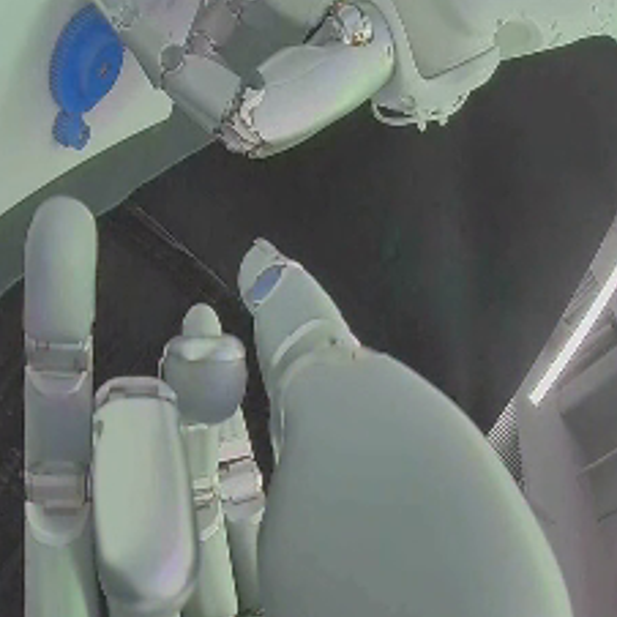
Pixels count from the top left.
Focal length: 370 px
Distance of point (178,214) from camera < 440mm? no
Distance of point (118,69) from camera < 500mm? yes
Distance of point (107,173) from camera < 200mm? no
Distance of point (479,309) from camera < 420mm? no
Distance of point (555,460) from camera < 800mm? no
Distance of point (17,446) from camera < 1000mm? yes
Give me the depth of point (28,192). Point (28,192) sits about 221mm away.
